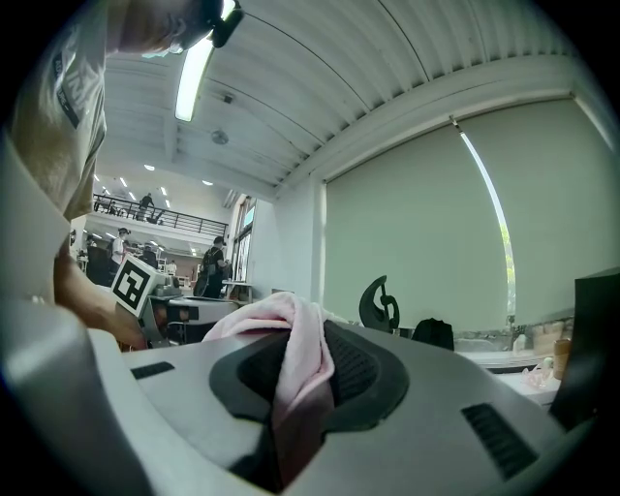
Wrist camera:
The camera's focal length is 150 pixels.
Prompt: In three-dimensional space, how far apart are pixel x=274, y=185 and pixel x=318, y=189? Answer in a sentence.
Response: My estimate is 1.28 m.

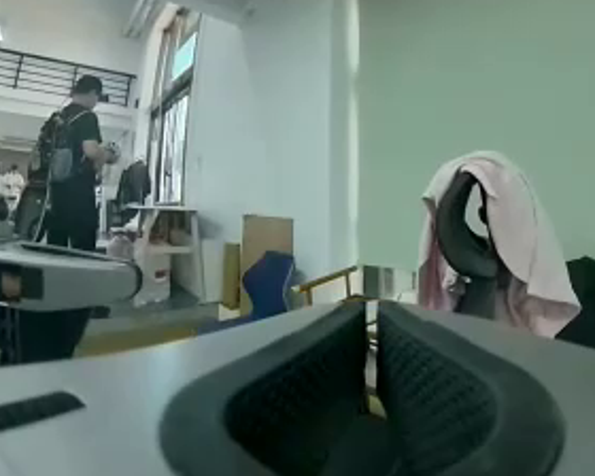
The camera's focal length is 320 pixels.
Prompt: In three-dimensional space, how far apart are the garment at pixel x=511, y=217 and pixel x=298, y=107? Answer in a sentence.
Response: My estimate is 1.68 m.

